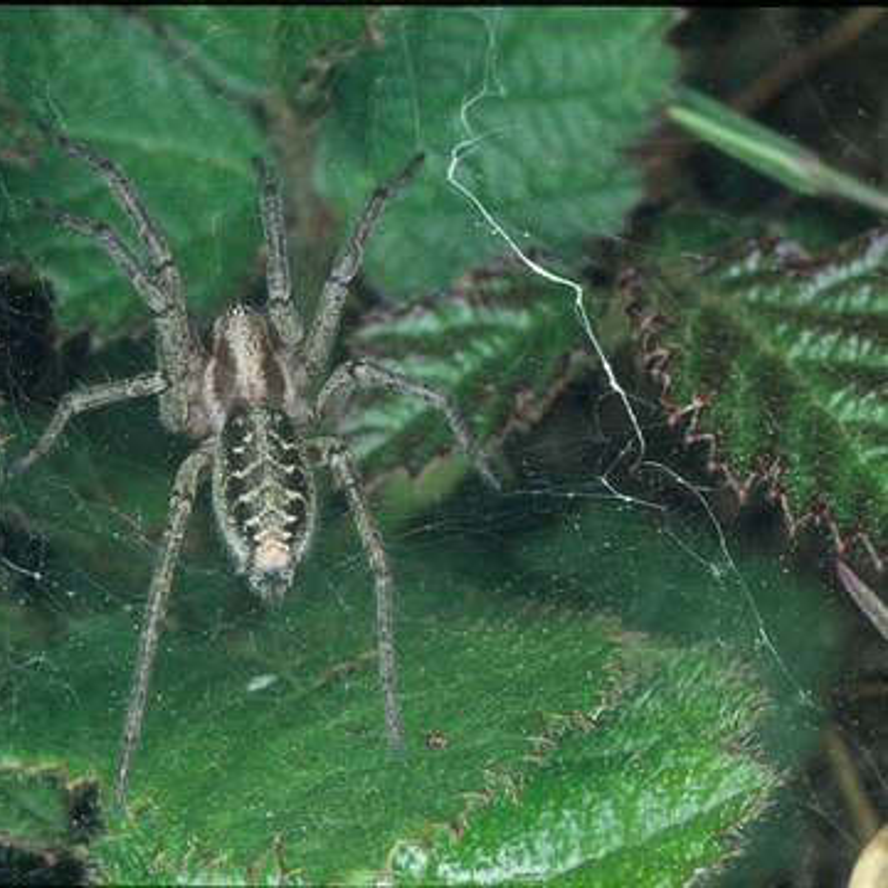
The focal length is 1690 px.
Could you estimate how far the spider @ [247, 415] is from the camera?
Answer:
Its depth is about 7.3 cm.
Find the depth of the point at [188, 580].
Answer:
7.3 cm, roughly.
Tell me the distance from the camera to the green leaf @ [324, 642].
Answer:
Maybe 7.1 cm.
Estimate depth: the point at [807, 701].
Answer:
It's about 7.0 cm away.
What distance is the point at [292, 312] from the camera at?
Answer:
Estimated at 7.8 cm.
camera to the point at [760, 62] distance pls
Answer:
Close to 8.3 cm.
